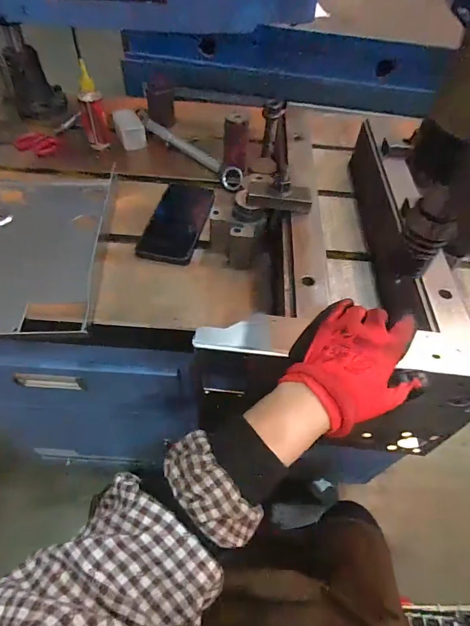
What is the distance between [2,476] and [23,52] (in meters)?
0.95

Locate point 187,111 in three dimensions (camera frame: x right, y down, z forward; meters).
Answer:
(-0.100, -0.421, 0.775)

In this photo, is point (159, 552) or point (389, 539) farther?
point (389, 539)

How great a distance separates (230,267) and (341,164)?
34.1 centimetres

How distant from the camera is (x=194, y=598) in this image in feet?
0.76

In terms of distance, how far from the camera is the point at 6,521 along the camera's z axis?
0.94m

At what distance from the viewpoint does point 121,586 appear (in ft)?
0.74

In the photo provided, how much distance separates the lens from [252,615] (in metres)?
0.43

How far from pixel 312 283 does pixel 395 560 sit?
3.326ft

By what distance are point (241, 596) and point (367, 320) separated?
37.8cm

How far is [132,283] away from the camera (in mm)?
504

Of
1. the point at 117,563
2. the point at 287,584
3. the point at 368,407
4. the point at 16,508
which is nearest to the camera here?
the point at 117,563

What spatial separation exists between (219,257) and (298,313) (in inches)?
7.32

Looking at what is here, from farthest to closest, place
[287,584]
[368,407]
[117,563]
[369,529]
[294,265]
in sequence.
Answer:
[369,529] > [287,584] > [294,265] > [368,407] > [117,563]

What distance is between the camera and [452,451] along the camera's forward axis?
3.941 feet

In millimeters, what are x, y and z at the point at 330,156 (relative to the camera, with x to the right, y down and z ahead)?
(182, -298, 706)

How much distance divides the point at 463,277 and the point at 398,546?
34.59 inches

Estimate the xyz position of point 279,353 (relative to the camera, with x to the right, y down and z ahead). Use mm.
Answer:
(41, 38, 345)

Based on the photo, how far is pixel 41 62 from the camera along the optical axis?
750 millimetres

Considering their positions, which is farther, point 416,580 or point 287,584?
point 416,580

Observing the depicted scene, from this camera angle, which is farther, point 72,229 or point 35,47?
point 35,47

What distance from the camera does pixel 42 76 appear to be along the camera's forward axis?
0.76 metres

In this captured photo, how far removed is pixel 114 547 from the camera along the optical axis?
228 millimetres
